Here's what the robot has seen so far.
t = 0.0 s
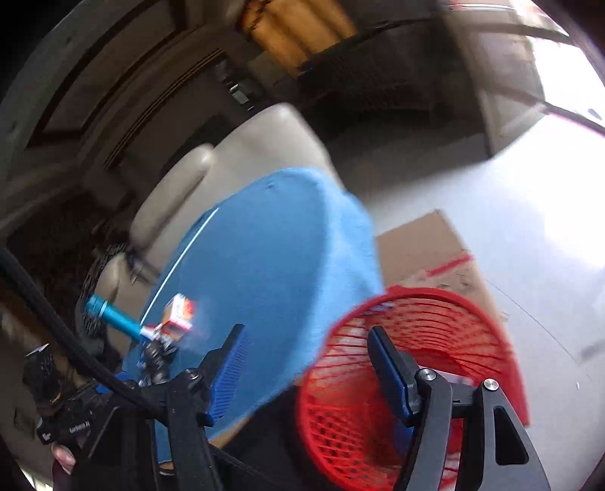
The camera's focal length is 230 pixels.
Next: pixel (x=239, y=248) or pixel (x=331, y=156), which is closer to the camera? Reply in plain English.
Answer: Pixel (x=239, y=248), by the look of it.
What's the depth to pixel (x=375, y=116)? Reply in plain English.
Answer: Close to 2.07 meters.
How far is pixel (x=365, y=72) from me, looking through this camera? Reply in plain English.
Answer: The depth is 1.38 meters.
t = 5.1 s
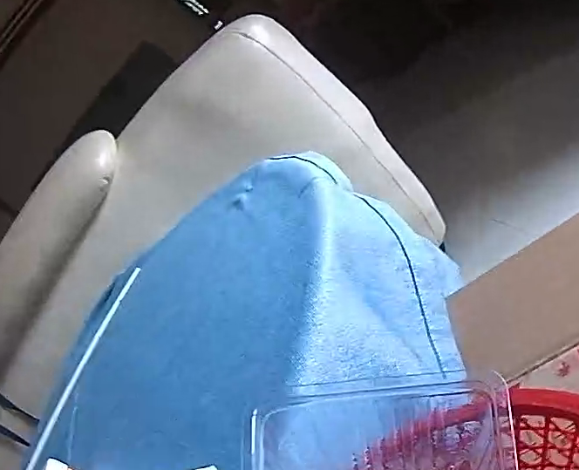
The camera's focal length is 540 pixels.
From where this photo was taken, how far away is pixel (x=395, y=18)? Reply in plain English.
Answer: Close to 2.55 meters.
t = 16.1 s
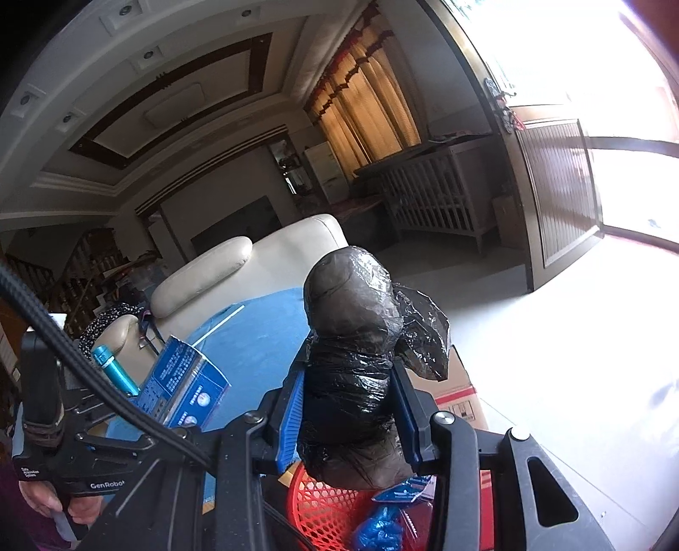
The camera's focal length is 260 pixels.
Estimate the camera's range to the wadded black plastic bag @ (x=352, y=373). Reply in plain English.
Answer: Looks like 0.10 meters.
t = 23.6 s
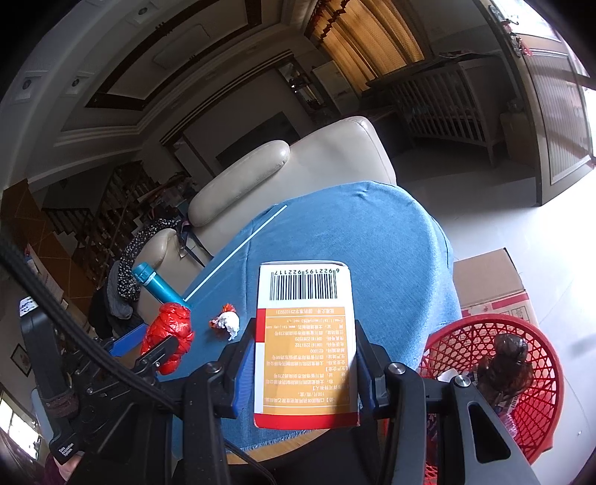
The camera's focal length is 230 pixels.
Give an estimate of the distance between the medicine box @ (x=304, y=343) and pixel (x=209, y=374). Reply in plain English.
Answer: Somewhere around 0.04 meters.
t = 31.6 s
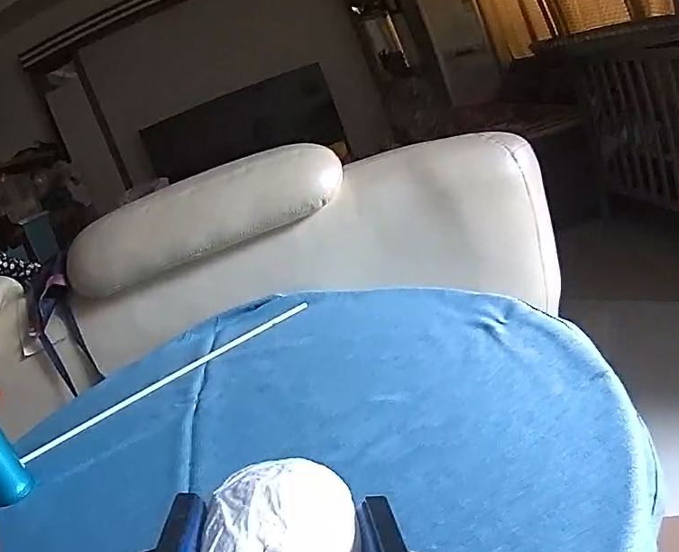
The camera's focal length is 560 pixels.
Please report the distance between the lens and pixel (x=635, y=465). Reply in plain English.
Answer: Roughly 0.37 meters from the viewpoint.
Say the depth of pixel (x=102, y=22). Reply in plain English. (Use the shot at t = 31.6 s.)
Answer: I'd say 4.30 meters.
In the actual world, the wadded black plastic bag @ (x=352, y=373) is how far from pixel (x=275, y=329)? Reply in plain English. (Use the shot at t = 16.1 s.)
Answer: They're about 0.62 meters apart.
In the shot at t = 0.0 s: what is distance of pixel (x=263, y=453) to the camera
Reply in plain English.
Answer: 0.22 meters.
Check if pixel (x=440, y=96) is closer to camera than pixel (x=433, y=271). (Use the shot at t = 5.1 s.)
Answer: no
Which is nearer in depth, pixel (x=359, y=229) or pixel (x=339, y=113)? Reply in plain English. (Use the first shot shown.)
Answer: Pixel (x=359, y=229), I think.
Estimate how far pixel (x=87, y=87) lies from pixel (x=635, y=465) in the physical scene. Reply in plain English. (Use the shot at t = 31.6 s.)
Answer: Straight line: 5.19 meters.
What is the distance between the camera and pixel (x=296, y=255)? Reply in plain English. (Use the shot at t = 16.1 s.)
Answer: 1.04 meters, roughly.
